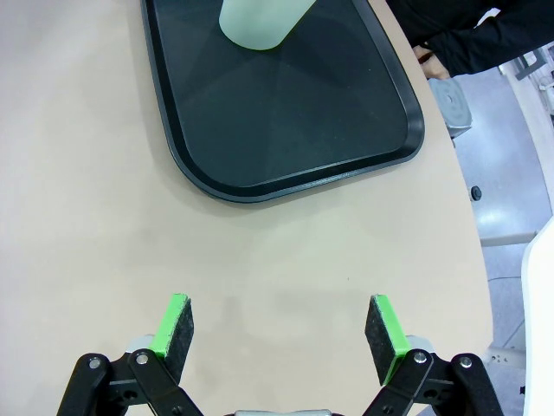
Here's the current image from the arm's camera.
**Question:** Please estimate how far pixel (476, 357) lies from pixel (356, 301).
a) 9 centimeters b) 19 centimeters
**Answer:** b

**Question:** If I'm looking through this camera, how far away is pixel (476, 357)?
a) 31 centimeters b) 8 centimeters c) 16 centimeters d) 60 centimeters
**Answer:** b

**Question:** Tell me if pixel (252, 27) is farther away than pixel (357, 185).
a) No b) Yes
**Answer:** a

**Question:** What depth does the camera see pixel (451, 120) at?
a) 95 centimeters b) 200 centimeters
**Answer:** a

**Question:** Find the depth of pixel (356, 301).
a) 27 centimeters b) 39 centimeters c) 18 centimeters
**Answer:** a

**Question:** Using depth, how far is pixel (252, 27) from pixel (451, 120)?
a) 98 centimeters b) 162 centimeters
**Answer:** a

